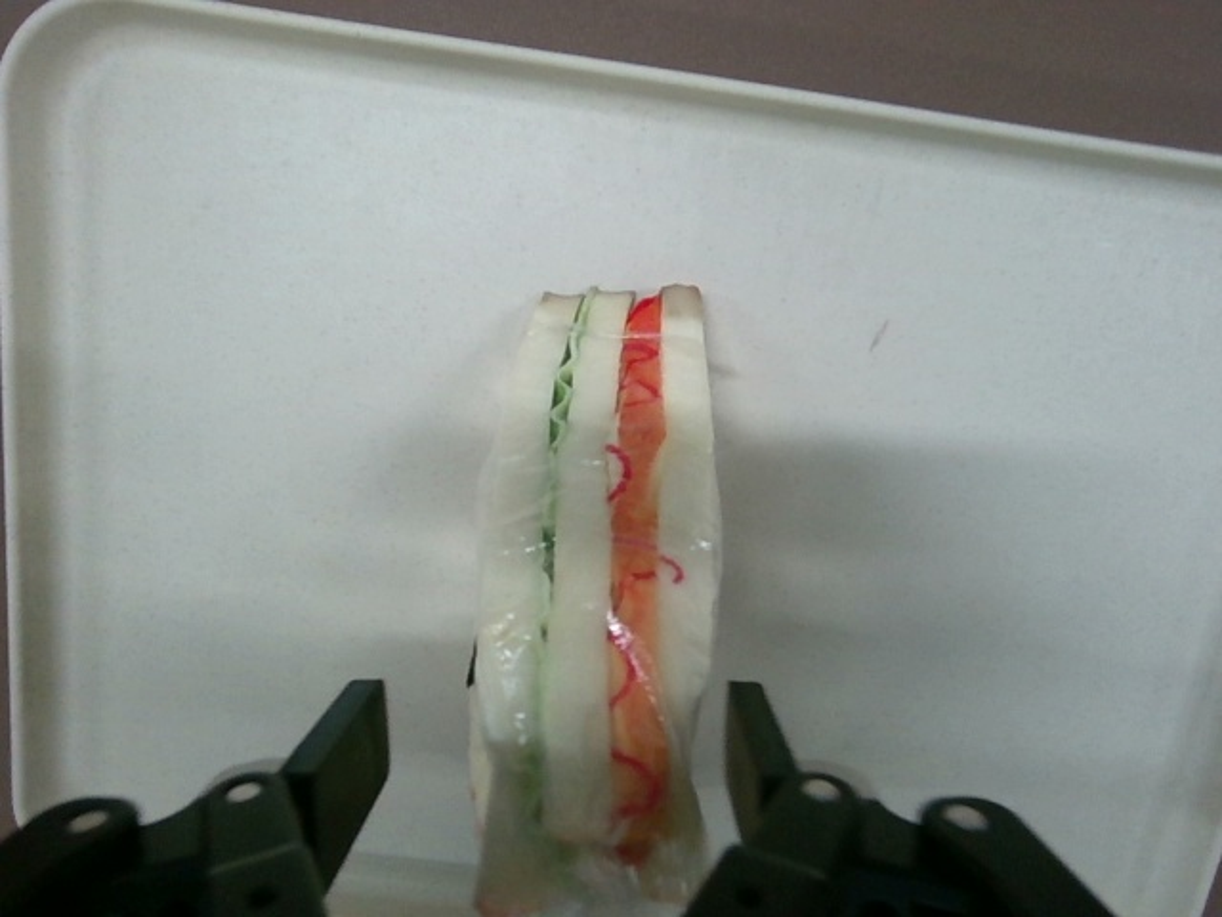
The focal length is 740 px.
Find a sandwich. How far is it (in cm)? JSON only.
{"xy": [602, 595], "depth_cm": 14.8}
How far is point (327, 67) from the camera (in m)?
0.198
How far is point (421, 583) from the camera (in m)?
0.226
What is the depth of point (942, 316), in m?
0.211
